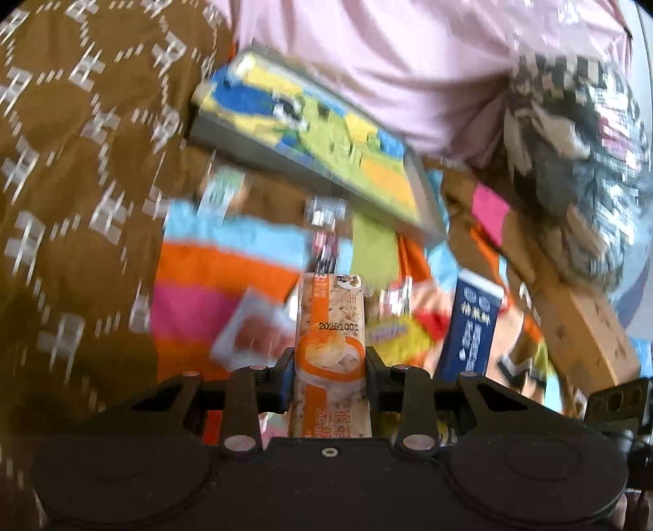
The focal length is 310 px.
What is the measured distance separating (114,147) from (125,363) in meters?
0.140

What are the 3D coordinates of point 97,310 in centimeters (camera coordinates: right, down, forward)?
(-13.4, 1.6, 13.9)

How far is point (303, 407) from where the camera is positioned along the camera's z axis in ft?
0.382

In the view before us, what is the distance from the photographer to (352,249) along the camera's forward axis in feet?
1.085

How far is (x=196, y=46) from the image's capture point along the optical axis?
0.638 feet

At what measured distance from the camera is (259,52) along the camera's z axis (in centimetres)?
36.0

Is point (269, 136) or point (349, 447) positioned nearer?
point (349, 447)

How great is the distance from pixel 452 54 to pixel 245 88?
417 millimetres

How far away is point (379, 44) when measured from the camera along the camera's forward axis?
0.395 metres

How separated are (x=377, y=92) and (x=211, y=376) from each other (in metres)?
0.508

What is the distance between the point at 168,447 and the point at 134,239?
181 millimetres

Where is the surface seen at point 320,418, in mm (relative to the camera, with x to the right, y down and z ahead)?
(-4, 55, 114)

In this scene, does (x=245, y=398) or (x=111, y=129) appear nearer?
(x=245, y=398)

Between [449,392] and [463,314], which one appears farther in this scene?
[463,314]

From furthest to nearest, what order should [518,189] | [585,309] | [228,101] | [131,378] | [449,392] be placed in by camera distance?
[518,189] → [585,309] → [228,101] → [131,378] → [449,392]

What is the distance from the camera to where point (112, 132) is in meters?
0.147

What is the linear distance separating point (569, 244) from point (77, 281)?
2.289 ft

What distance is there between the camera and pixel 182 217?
0.230 metres

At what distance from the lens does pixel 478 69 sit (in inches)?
18.31

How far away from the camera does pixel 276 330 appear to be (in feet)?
0.779

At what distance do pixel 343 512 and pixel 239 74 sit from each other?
0.455 m

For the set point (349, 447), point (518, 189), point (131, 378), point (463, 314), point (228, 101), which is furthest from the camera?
point (518, 189)

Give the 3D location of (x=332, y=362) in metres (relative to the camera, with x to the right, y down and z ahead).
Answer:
(0.001, 0.034, 0.127)
